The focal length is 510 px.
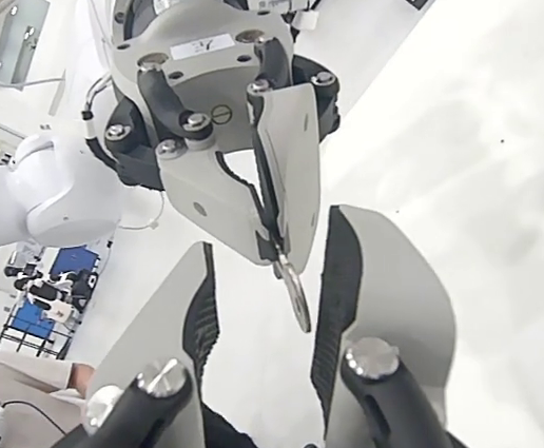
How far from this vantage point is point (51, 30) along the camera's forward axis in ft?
17.318

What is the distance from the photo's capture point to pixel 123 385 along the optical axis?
0.295 ft

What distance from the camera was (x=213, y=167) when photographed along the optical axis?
0.524ft

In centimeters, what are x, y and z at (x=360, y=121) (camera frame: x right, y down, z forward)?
(9.8, -11.0, 55.3)

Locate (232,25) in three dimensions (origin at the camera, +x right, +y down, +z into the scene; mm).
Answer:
(-15, -80, 205)

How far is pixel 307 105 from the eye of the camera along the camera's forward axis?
16.7 centimetres

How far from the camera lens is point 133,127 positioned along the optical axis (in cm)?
18.8

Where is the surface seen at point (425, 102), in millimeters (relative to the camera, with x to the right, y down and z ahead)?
(134, -104, 445)

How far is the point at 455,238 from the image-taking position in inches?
13.35

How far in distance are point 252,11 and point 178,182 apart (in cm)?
11.5

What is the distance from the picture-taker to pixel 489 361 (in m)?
0.274

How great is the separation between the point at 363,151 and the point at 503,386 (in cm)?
30.5

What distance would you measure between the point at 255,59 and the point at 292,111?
0.126 feet

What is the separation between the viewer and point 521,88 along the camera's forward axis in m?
0.344

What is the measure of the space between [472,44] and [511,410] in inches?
11.48

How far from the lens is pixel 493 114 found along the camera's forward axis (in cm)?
35.9

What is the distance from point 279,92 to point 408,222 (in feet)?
0.837
